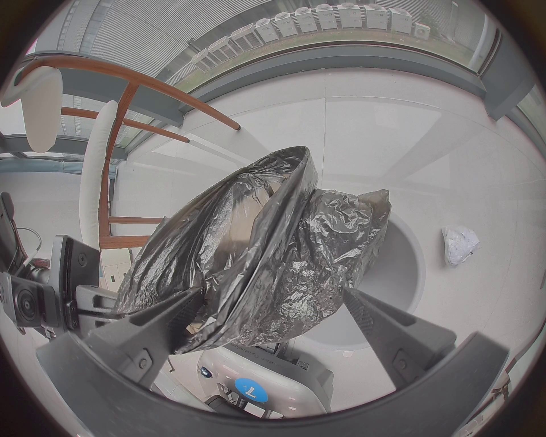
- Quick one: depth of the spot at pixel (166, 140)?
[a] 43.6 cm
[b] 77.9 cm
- [b] 77.9 cm
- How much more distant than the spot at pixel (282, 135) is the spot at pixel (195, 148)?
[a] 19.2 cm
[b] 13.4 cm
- [a] 19.2 cm
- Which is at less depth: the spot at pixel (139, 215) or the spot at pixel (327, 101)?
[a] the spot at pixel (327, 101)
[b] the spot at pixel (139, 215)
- [a] the spot at pixel (327, 101)
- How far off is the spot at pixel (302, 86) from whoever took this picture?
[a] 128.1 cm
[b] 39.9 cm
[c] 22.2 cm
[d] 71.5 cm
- [b] 39.9 cm
